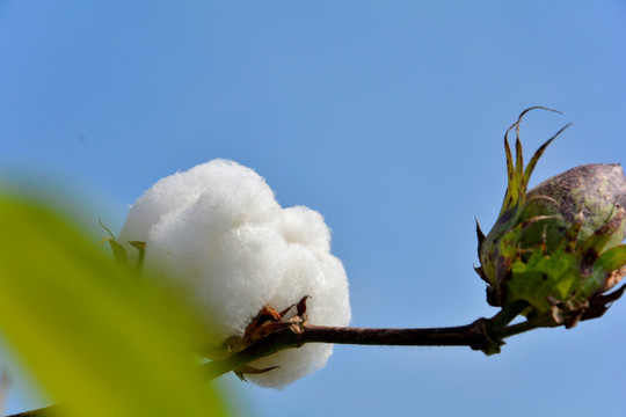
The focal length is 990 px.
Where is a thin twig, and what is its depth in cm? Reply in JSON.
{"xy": [397, 337], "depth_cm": 28.1}
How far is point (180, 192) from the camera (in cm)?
33.9
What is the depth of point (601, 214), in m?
0.297
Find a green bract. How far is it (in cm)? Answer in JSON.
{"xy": [555, 240], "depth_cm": 29.2}
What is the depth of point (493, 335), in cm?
28.0
